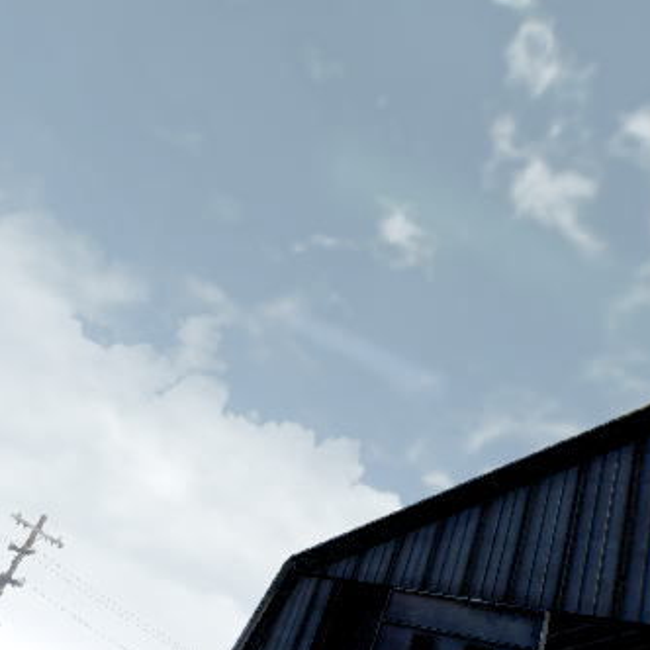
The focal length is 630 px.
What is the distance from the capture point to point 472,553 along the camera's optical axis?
687 inches

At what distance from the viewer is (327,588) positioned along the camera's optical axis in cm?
1938

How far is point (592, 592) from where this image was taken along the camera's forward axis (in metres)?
14.9

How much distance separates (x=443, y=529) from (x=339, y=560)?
12.2 feet

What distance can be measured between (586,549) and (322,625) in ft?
26.0

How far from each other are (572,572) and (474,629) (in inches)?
111

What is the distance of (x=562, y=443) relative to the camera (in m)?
18.0

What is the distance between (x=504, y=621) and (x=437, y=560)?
2.87 metres

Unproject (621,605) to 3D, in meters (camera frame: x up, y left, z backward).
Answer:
(-6.61, -6.76, -14.36)

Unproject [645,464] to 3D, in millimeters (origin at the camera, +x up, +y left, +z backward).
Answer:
(-3809, -8118, -16607)

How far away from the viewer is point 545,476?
58.8ft

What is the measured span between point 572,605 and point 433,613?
3571mm

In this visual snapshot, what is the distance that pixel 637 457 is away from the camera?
16874mm

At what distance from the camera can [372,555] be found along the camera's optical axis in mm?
19349

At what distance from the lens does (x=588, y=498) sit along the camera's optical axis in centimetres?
1677

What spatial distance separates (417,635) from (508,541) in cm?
368

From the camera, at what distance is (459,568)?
1733cm

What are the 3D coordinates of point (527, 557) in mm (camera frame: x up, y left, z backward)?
(-6315, -5295, -16467)
